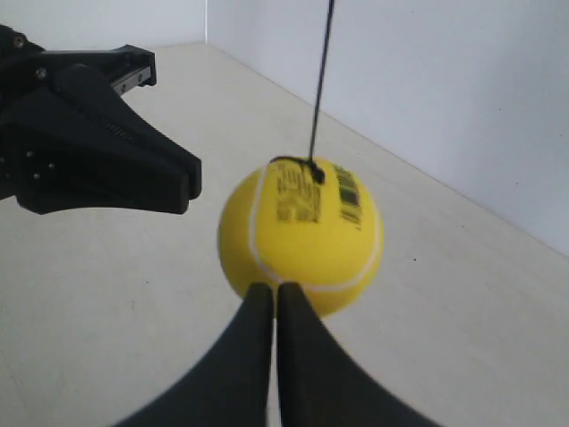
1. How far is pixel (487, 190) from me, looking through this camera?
0.495 m.
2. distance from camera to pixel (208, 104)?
0.666 m.
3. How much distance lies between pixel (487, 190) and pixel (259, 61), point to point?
0.444 m.
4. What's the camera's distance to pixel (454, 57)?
0.465 m.
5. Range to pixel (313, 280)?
0.116 m.
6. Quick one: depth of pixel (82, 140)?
0.161 m.
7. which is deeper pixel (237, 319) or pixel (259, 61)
Pixel (259, 61).
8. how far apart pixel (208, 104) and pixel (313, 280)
0.592 m.
